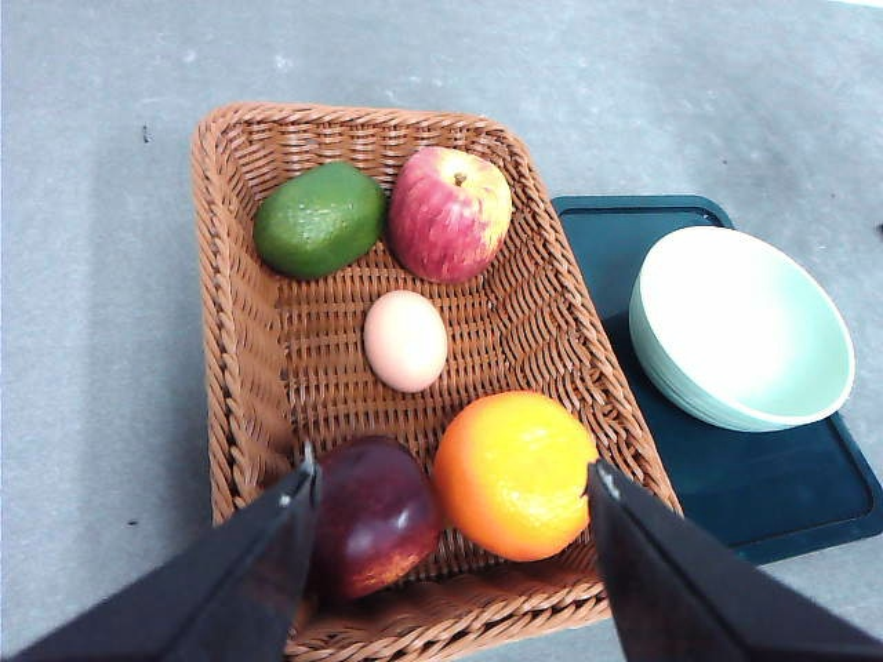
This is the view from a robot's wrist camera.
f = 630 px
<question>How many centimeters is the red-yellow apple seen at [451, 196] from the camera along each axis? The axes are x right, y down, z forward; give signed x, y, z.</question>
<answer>(-0.4, -7.2, 33.6)</answer>
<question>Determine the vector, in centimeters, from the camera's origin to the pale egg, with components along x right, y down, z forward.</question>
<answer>(-2.7, 0.2, 32.2)</answer>
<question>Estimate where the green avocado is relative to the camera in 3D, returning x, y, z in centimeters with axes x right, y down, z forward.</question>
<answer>(-7.3, -5.7, 32.9)</answer>
